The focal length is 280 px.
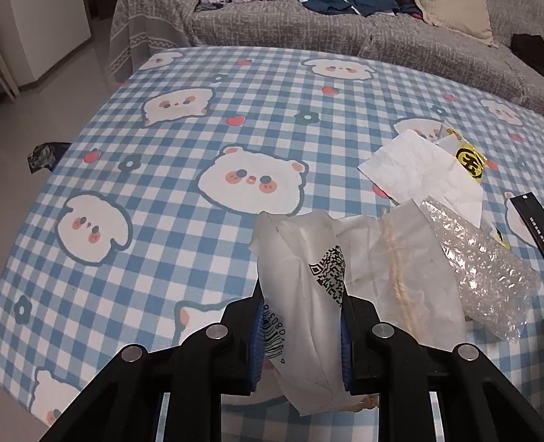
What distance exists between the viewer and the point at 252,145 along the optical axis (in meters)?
0.292

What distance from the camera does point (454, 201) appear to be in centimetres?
23.2

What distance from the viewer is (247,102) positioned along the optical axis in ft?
1.114

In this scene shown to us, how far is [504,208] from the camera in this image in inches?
9.71

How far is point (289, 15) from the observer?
2.402 ft

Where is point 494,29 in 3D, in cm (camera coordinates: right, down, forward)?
(113.8, -101.0, 85.8)

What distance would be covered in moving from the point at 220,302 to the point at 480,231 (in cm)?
21.3

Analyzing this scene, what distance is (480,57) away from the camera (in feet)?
2.238

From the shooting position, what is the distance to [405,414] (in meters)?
0.043

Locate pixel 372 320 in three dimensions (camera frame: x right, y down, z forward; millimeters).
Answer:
(31, 31, 80)

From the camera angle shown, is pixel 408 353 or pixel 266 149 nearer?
pixel 408 353

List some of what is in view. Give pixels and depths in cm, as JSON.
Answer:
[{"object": "checked table", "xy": [164, 169], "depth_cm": 27.5}, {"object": "crumpled white plastic bag", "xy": [319, 279], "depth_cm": 9.9}]

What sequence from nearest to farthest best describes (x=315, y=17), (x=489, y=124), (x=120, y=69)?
(x=489, y=124), (x=315, y=17), (x=120, y=69)

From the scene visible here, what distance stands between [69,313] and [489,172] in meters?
0.483

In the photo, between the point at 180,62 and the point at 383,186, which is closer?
the point at 383,186

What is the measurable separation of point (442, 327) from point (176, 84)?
1.417ft

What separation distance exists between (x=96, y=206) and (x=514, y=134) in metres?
0.617

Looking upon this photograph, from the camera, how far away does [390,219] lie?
0.148m
